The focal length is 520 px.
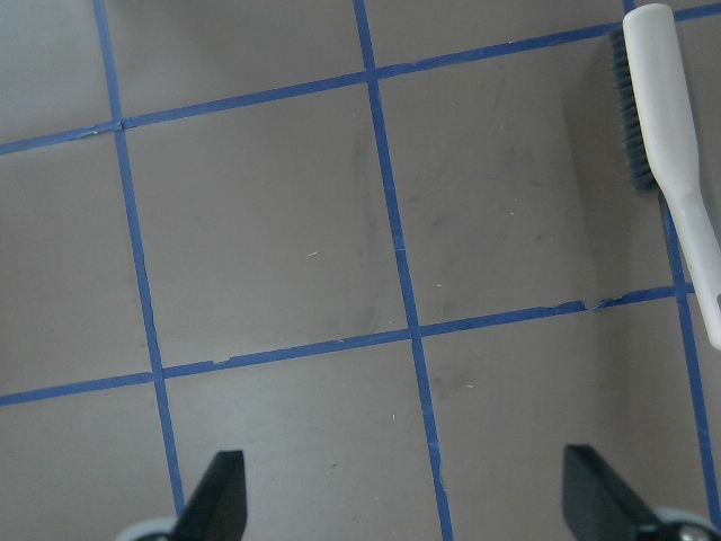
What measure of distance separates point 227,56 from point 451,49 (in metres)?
0.205

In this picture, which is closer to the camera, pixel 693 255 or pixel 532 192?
pixel 693 255

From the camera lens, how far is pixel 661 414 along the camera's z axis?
1.524ft

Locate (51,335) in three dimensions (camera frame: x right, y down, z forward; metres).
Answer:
(-0.297, 0.060, 0.499)

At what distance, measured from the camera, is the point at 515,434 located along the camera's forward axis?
0.473m

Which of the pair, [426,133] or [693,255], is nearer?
[693,255]

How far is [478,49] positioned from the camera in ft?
1.537

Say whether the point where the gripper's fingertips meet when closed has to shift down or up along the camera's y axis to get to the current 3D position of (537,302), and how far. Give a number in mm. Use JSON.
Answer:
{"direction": "up", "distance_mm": 30}

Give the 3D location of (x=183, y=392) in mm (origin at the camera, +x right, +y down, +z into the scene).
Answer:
(-168, 113, 492)

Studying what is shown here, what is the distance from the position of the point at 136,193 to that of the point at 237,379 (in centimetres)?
19.8

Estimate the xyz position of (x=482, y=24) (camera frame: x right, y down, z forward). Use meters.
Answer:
(0.108, -0.222, 0.468)

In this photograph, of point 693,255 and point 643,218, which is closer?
point 693,255

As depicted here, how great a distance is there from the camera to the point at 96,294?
49.5 cm

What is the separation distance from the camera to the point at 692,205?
40.5 cm

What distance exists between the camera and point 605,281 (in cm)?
46.5

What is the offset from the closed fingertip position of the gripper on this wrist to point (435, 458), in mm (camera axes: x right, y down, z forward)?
(55, 112, 317)

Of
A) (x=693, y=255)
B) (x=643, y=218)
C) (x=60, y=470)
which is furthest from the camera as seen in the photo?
(x=60, y=470)

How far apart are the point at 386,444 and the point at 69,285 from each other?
1.100 ft

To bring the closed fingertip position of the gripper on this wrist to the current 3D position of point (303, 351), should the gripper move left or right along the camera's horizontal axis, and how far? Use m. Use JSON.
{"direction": "left", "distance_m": 0.066}

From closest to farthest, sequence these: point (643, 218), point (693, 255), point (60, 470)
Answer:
point (693, 255) → point (643, 218) → point (60, 470)

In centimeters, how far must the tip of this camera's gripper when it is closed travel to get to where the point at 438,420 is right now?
33.1

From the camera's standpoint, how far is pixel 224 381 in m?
0.489

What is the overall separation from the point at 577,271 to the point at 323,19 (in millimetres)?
323

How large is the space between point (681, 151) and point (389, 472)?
36.6cm

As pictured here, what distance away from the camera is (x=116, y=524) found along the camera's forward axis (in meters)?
0.498

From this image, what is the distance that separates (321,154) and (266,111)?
0.065 metres

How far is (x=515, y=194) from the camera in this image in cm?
46.9
